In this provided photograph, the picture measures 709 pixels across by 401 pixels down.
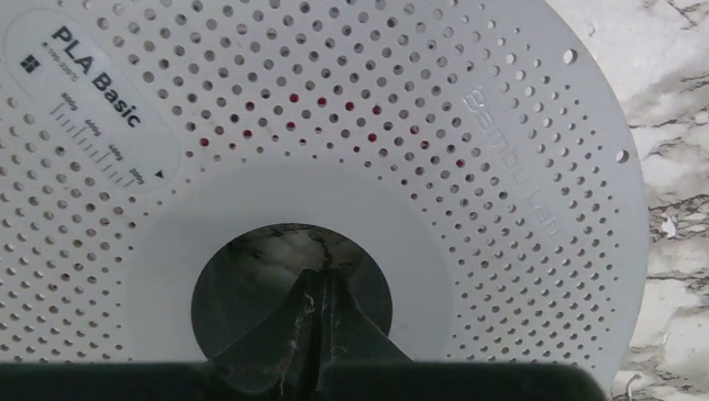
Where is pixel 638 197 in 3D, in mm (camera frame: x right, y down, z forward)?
(74, -1, 125)

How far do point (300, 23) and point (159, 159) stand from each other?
0.045 meters

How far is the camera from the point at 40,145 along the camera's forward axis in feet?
0.355

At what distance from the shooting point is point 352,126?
114 mm

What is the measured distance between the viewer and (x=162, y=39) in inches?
4.10

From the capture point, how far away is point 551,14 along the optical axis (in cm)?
10.9

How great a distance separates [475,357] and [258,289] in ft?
0.262

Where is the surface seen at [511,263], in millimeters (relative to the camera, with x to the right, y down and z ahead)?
(42, 17, 128)

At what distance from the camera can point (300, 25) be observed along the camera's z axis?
4.16 inches

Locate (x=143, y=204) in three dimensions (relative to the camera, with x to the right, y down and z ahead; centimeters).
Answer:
(-5.1, 0.1, 11.5)

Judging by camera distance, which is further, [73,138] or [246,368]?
[73,138]

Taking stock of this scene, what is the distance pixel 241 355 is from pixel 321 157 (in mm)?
53

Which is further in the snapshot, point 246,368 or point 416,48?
point 416,48

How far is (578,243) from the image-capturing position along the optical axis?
0.128 metres

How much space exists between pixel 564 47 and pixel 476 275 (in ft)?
0.198

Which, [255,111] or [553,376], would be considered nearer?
[553,376]

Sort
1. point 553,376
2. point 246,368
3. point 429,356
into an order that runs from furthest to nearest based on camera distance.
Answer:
point 429,356
point 246,368
point 553,376

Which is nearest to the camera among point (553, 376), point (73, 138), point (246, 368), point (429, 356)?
point (553, 376)

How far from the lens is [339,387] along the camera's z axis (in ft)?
0.106

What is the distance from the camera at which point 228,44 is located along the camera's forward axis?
0.106 m

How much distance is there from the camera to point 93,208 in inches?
4.51

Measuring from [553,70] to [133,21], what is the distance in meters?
0.095

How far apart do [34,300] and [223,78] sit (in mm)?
75
